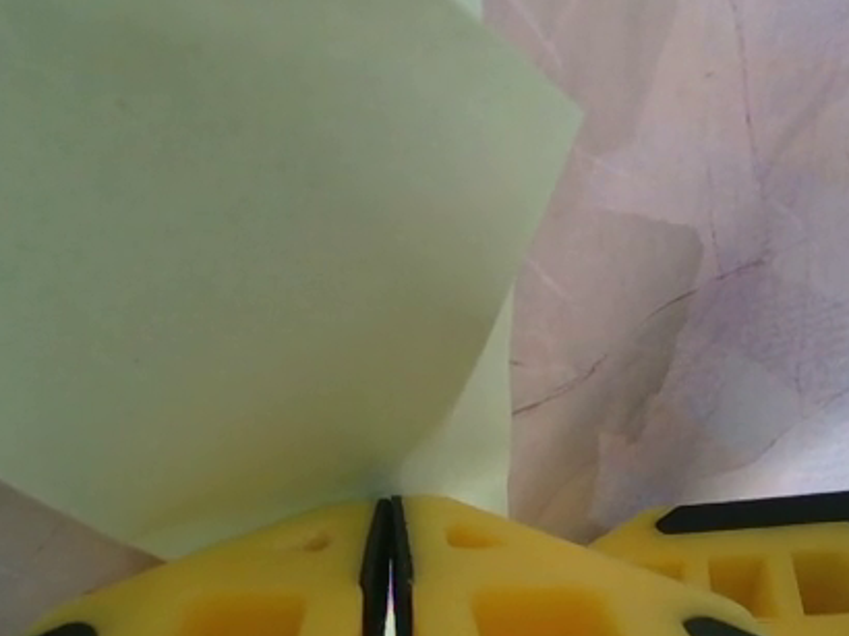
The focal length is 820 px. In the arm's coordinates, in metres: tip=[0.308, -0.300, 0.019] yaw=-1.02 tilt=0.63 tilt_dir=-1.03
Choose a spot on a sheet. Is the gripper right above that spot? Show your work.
Sheet: at (100, 143)
Where the gripper would land: (376, 525)
Error right in the picture: about -0.024 m
Error up in the picture: about 0.052 m
Picture right, in the arm's axes = (cos(yaw), sin(yaw)) = (cos(-1.02), sin(-1.02)) = (0.523, -0.852)
Picture up, in the arm's axes = (-sin(yaw), cos(yaw)) = (0.852, 0.523)
Move = error right * picture right + error up * picture up = -0.024 * (0.523, -0.852) + 0.052 * (0.852, 0.523) = (0.032, 0.048) m
New position = tip + move = (0.308, -0.300) + (0.032, 0.048) = (0.340, -0.252) m
Length of the move = sqrt(0.032^2 + 0.048^2) = 0.058 m
Lined up (within 0.02 m)? 0.058 >= 0.02, so no
